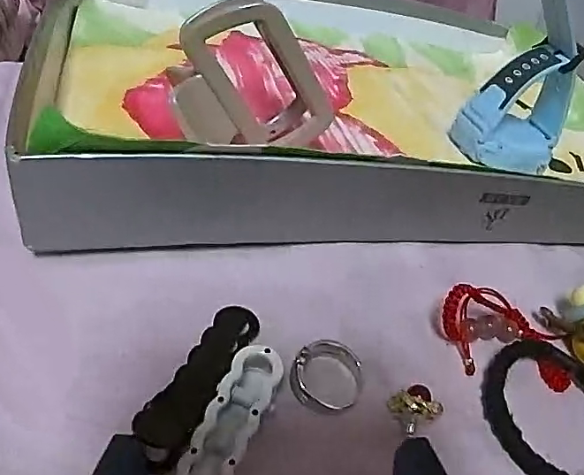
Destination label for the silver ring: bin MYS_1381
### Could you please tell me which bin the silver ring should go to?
Bin MYS_1381

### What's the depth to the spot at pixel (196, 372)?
Depth: 136 mm.

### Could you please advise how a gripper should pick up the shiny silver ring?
Grip it gently by its band, using light pressure so it doesn't bend or slip away.

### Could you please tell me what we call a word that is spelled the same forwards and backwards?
A palindrome

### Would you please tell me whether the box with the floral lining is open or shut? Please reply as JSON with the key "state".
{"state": "open"}

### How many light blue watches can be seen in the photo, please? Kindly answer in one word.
One

